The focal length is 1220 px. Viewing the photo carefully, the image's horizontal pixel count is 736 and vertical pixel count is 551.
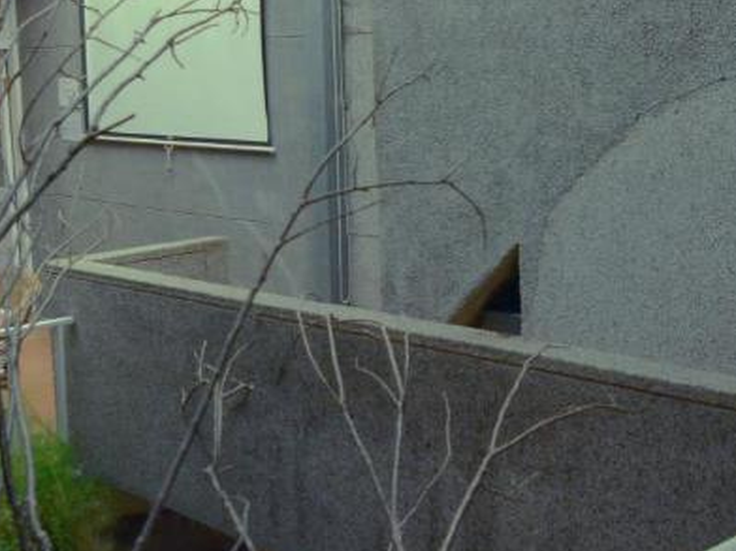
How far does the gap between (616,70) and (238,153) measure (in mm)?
3730

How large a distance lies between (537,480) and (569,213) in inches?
64.7

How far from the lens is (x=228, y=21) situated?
8099mm

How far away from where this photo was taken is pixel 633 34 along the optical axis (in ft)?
16.7

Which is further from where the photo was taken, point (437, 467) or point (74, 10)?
point (74, 10)

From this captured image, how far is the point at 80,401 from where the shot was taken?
235 inches

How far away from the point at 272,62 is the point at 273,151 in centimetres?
58

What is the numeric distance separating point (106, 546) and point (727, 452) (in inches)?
115

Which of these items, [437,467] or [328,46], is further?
[328,46]

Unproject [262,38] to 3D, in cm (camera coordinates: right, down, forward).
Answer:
(-69, -155, 789)

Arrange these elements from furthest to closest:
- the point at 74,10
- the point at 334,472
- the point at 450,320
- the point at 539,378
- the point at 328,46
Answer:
the point at 74,10 > the point at 328,46 > the point at 450,320 > the point at 334,472 > the point at 539,378

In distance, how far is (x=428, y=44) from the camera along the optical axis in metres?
5.94

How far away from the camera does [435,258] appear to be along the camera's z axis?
6069mm

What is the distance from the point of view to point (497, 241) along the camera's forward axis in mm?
5712

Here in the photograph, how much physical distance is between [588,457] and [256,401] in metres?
1.58

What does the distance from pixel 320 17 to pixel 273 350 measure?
9.95 feet

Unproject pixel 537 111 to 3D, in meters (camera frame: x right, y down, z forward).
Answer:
(0.74, -0.73, 5.46)

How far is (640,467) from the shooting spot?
3.83 m

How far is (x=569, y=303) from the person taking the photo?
5.46 m

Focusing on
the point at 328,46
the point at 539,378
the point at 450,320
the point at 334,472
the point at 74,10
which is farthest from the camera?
the point at 74,10

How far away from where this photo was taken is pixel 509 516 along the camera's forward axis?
4.20 meters

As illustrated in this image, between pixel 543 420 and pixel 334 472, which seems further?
pixel 334 472

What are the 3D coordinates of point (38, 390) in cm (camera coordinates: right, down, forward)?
(-184, 64, 674)
